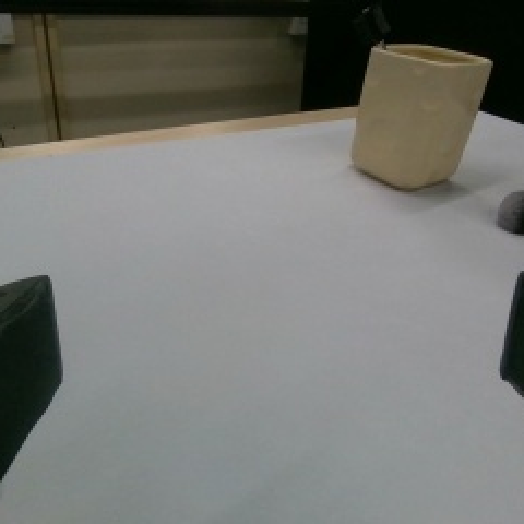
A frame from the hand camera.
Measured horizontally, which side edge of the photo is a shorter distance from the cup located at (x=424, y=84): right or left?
right
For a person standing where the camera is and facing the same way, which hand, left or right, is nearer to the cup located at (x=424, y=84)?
right
